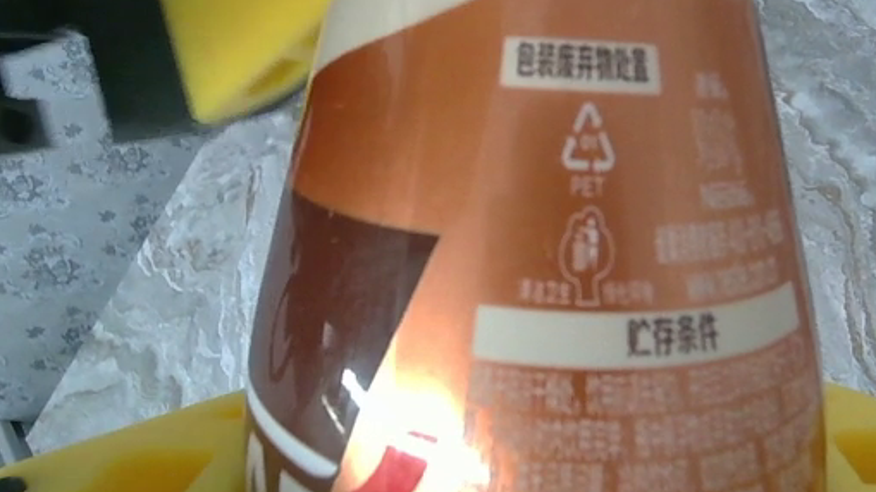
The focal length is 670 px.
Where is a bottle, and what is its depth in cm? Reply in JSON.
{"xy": [534, 343], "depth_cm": 4.9}
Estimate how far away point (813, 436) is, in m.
0.059
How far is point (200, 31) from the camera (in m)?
0.103
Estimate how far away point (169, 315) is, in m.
0.509
